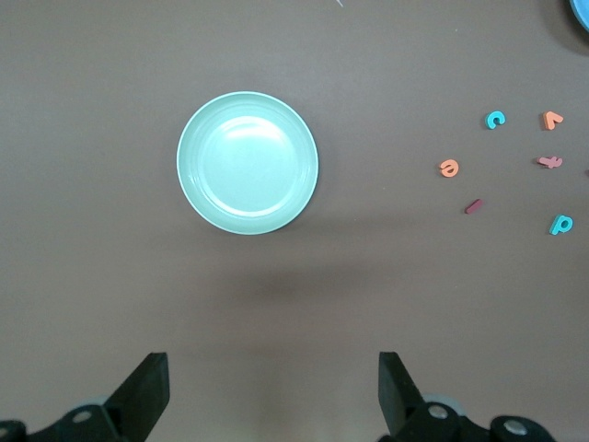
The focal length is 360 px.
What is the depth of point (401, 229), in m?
0.542
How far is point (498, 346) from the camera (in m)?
0.583
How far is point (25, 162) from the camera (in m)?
0.518
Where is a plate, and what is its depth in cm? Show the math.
Pixel: (248, 161)
Opposite edges: (247, 91), (247, 234)
Size in pixels = 234 - 91 = 143 px
Physical size: about 19.8 cm
Depth = focal length * physical size / size in pixels = 360 * 19.8 / 143 = 49.8 cm
